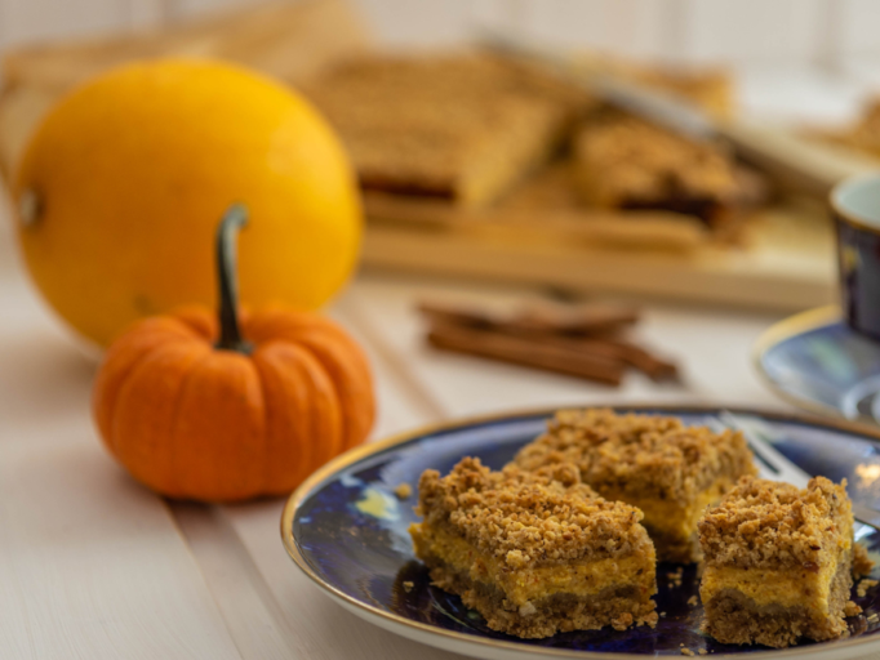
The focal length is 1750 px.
**Question:** What's the actual width across the yellow squash in millimeters? A rough figure will do.
**Answer:** About 123 millimeters across.

**Question:** Verify: width of the miniature orange pumpkin > 120 millimeters? Reply YES or NO.
**Answer:** NO

**Question:** Can you estimate how far the yellow squash located at (174, 191) is from the miniature orange pumpkin located at (232, 395) in millimeters? A rough figure will do.
**Answer:** Best guess: 115 millimeters.

**Question:** Which of the miniature orange pumpkin and the yellow squash is at the front, depth-wise?
**Answer:** That would be the miniature orange pumpkin.

